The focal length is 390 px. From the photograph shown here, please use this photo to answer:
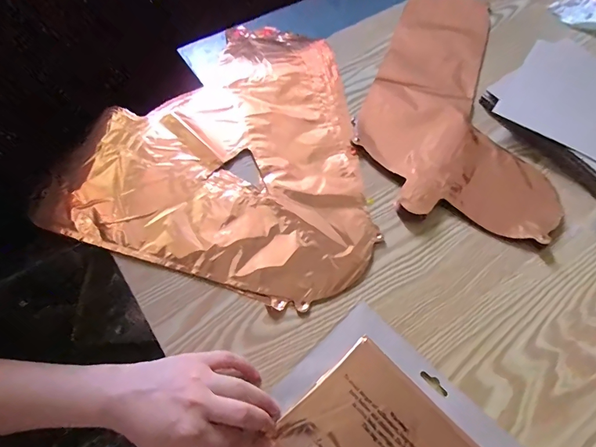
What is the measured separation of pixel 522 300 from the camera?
15.98 inches

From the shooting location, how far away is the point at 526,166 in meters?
0.491

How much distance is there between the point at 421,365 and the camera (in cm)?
36.4

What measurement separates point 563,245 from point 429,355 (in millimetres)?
204

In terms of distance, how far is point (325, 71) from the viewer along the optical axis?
0.545 metres

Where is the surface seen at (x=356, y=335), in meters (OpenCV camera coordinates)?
(0.055, 0.108, 0.371)

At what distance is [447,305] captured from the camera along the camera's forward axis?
397 millimetres

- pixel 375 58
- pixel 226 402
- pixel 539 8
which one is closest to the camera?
pixel 226 402

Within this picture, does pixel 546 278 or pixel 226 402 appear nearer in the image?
pixel 226 402

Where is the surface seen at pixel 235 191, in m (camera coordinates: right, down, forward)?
(-0.072, -0.035, 0.439)

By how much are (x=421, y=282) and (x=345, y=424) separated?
16.2cm

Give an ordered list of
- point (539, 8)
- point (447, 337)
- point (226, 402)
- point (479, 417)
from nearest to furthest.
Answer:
point (226, 402), point (479, 417), point (447, 337), point (539, 8)

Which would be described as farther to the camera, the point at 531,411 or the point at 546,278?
the point at 546,278

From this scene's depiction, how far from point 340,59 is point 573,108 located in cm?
30.4

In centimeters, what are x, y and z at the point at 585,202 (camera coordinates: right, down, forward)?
(32.9, -2.3, 46.5)

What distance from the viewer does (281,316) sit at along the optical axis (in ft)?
1.237

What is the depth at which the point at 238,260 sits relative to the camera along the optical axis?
15.72 inches

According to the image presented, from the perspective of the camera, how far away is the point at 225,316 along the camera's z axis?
0.372m

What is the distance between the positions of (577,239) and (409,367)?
0.249 meters

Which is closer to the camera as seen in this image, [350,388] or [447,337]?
[350,388]

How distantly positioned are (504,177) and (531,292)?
0.142m

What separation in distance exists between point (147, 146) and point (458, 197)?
1.203 feet

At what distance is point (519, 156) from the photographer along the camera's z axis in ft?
1.647
